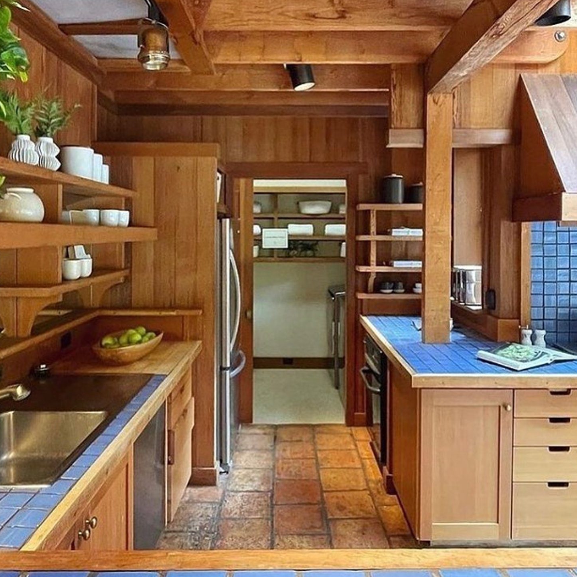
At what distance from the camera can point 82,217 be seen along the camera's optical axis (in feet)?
9.33

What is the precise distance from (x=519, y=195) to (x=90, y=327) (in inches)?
102

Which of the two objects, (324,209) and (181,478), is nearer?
(181,478)

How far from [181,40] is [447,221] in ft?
5.46

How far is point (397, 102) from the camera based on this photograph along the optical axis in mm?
3390

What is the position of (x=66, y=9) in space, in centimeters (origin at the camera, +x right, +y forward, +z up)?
(-97, 263, 121)

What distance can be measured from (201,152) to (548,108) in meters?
1.95

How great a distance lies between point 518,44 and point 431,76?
50cm

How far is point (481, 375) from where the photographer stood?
2.65m

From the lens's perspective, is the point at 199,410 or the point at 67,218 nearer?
the point at 67,218

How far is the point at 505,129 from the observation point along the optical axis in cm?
341

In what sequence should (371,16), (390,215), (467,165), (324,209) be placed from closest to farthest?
1. (371,16)
2. (467,165)
3. (390,215)
4. (324,209)

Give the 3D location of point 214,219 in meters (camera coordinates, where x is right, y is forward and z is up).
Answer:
(-0.44, 3.62, 0.42)

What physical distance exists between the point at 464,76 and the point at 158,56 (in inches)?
58.6

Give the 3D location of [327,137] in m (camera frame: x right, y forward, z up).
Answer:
(0.29, 4.58, 1.14)

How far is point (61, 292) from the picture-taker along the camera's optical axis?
2.35 meters

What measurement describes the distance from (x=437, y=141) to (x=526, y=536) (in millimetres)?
2016

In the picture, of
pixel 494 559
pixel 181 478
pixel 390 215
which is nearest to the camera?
pixel 494 559

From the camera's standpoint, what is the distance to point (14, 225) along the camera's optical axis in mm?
1838

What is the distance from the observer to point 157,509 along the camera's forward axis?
8.56ft

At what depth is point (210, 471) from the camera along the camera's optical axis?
3679 mm

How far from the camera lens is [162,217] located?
3651mm

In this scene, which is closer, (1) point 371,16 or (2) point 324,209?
(1) point 371,16
